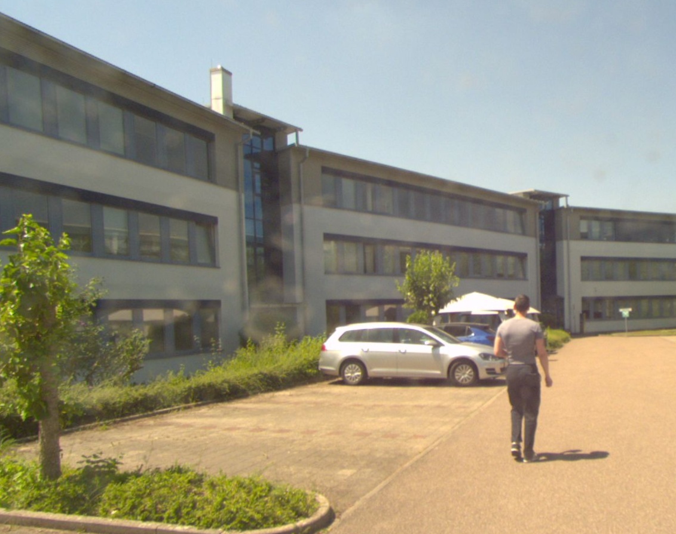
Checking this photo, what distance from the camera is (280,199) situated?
89.8 ft

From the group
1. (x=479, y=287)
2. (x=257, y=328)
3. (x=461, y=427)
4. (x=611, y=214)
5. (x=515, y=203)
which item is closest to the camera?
(x=461, y=427)

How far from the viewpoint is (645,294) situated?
40862 millimetres

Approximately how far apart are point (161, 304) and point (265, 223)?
747cm

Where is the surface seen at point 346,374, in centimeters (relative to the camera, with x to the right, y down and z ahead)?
(31, 252, 1289)

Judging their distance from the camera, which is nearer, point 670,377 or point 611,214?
point 670,377

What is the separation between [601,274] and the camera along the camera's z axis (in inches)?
1582

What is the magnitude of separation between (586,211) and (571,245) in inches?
123

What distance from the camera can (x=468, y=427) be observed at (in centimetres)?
795

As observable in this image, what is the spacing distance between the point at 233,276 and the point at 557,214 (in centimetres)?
2718

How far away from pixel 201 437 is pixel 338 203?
20.6 meters

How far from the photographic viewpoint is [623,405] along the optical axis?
8.65 m

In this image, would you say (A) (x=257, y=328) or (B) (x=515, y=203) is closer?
(A) (x=257, y=328)

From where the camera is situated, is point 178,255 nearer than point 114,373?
No

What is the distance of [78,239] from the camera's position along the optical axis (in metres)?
18.6

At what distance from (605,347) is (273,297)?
15.8 meters

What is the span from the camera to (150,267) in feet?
66.8

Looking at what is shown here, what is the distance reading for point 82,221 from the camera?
21213mm

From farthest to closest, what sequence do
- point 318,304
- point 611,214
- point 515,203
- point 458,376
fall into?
point 611,214
point 515,203
point 318,304
point 458,376

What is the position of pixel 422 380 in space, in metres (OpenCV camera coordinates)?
(1.96, 2.56, 12.14)

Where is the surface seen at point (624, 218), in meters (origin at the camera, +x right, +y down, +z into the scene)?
(23.34, -4.27, 40.81)

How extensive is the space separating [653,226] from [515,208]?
48.7 ft

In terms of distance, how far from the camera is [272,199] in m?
27.0
